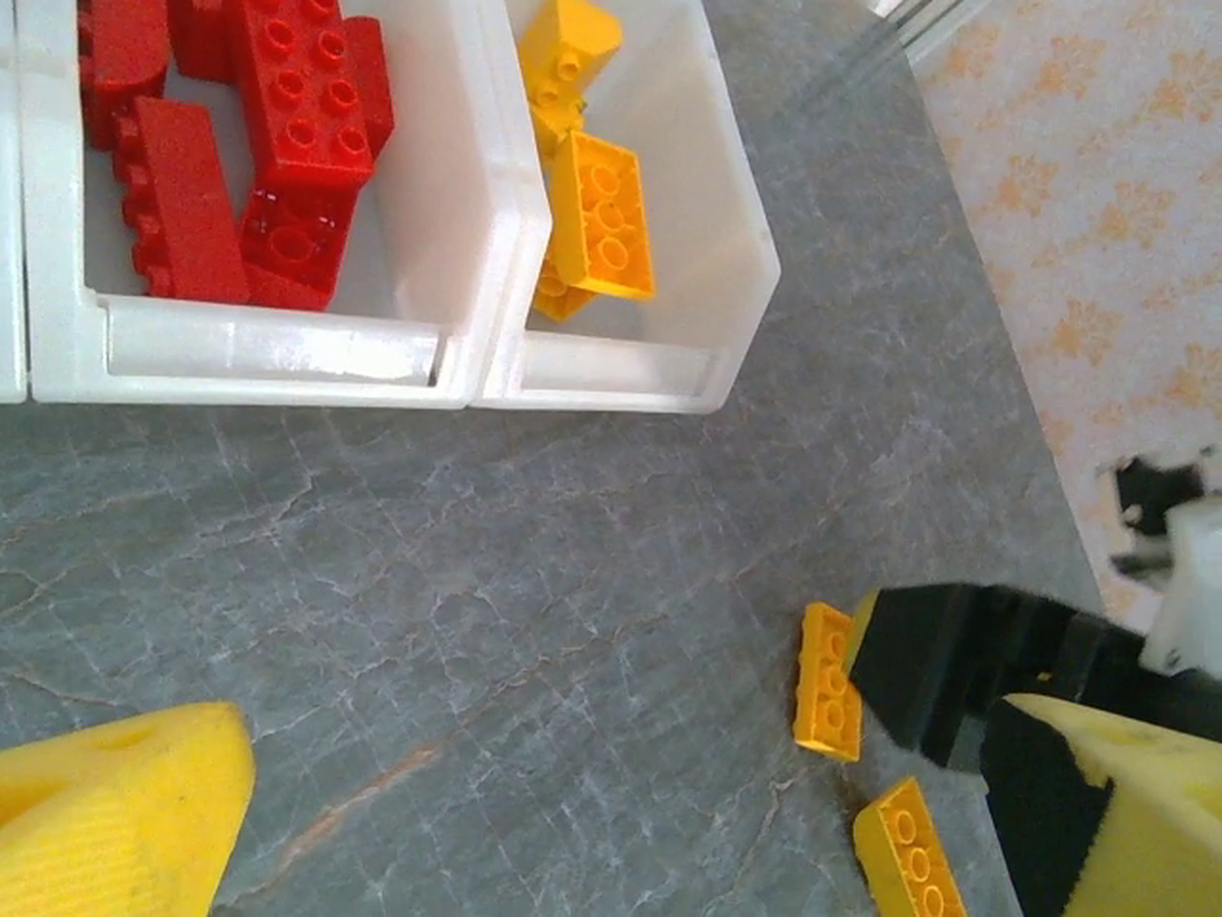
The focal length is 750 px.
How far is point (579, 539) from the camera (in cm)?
29.9
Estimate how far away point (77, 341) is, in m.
0.178
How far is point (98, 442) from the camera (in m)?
0.213
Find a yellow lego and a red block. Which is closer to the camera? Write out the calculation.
Yellow lego: pixel (898, 841), depth: about 31.8 cm
Red block: pixel (167, 161), depth: about 21.3 cm
Comparison: 21.3 < 31.8
Closer: red block
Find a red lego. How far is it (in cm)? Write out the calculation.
Position in the image: (294, 67)
Endpoints: (243, 104), (356, 82)
Size in pixels = sqrt((356 - 243)^2 + (104 - 82)^2) = 115 px
Actual size: about 3.5 cm
Distance from the camera = focal length * actual size / size in pixels = 750 * 3.5 / 115 = 22.8 cm
